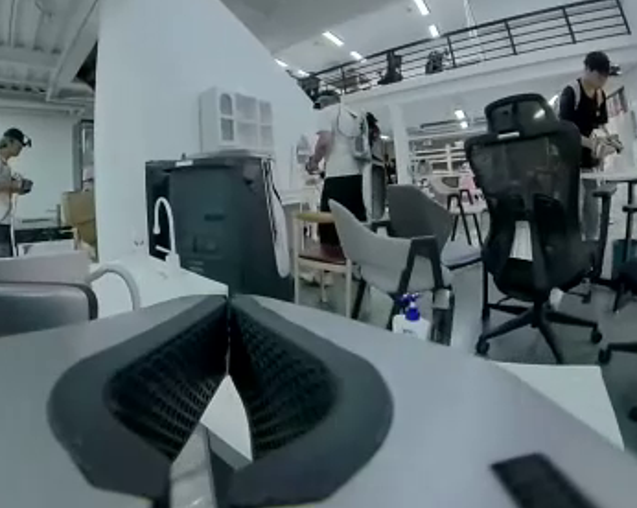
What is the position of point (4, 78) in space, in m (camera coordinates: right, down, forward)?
(-4.315, -2.181, 1.723)

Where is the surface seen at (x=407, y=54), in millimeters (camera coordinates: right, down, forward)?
(2107, -3850, 4908)

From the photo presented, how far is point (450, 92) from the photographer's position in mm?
4606

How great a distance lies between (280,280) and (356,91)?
5364 mm

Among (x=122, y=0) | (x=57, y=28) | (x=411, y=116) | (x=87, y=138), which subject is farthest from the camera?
(x=411, y=116)

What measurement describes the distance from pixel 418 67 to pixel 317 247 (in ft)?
16.207

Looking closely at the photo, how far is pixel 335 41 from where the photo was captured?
19.543ft

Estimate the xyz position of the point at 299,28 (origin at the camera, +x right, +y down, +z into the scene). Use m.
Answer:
(-0.128, -5.294, 5.331)

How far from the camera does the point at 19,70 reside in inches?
68.78

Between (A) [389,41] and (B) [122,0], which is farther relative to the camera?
(A) [389,41]

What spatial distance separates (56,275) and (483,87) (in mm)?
5988

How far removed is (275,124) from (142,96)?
7.849ft

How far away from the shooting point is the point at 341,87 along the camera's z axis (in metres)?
5.771

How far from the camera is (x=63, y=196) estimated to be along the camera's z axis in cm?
189.2

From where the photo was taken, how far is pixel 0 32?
3.173 ft

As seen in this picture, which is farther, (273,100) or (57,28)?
(273,100)

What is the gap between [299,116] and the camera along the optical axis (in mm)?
3906

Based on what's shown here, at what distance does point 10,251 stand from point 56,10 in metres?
2.274

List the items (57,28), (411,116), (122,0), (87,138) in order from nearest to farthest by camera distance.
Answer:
(122,0) < (57,28) < (87,138) < (411,116)

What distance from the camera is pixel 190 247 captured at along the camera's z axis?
144.0 cm

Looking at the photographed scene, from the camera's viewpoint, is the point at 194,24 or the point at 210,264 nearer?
the point at 210,264

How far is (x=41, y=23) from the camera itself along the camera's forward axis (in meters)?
1.137

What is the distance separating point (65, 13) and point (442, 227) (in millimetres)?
3425
